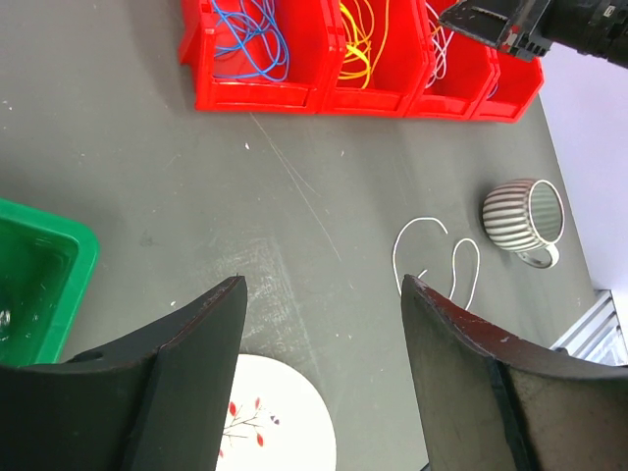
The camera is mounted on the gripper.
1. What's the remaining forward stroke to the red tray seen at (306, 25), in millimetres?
approximately 297 millimetres
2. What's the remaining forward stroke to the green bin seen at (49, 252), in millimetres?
approximately 77 millimetres
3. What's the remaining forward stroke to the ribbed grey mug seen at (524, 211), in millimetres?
approximately 257 millimetres
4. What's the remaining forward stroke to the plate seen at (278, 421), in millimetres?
approximately 12 millimetres
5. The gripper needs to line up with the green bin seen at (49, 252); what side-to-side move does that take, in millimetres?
188 millimetres left
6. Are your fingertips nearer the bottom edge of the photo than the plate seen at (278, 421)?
no
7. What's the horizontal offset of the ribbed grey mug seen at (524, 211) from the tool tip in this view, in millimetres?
258 millimetres right
